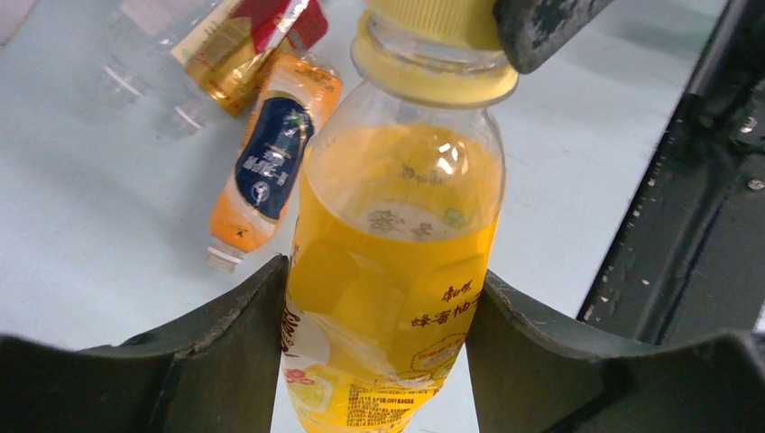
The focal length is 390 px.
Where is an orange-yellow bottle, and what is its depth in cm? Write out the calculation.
Position in the image: (392, 271)
Endpoints: (299, 203), (496, 228)
Apparent span = √((496 − 299)² + (228 − 203)²) = 199 px
Actual span ≈ 5.3 cm
Distance from the camera = focal length × actual span / apparent span = 390 × 5.3 / 199 = 10.4 cm
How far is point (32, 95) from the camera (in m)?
0.448
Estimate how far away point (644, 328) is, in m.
0.326
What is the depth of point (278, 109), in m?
0.343
